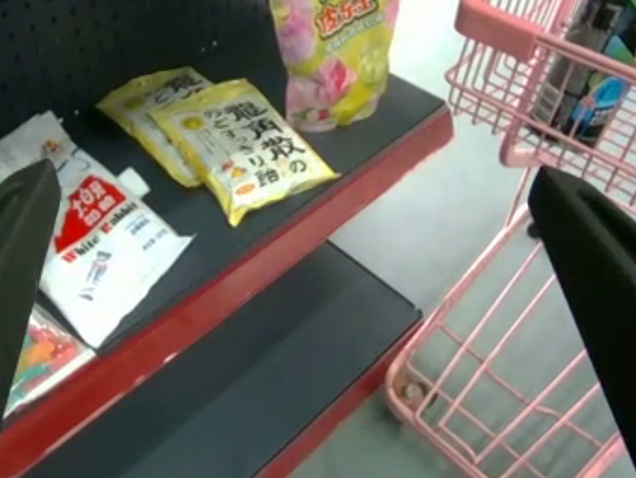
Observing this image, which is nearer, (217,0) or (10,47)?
(10,47)

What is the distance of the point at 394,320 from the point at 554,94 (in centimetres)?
50.2

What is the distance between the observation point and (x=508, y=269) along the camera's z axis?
45.66 inches

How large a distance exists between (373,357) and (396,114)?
37.7 centimetres

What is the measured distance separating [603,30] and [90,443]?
74.5 centimetres

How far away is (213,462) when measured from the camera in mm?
797

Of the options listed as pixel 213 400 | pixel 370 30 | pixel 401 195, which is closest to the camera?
pixel 370 30

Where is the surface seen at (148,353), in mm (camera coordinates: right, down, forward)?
(-145, 98, 509)

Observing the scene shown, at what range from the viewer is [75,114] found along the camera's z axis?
663mm

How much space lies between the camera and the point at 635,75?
1.431 feet

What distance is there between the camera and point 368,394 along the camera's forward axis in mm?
928

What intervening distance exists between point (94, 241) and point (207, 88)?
0.253m

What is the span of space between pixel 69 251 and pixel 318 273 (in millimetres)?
535

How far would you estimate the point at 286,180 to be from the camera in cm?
60.0

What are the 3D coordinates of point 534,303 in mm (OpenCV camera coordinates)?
(373, 112, 1104)

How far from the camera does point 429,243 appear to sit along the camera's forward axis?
1.198 m

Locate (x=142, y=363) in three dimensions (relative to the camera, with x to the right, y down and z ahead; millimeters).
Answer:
(-149, 106, 507)

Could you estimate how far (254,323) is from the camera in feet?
3.022

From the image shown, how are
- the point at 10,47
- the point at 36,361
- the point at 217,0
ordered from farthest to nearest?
the point at 217,0, the point at 10,47, the point at 36,361

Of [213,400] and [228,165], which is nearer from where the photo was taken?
[228,165]

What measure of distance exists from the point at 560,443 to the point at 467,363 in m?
0.169

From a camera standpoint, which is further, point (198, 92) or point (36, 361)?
point (198, 92)

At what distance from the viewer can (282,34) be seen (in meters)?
0.596
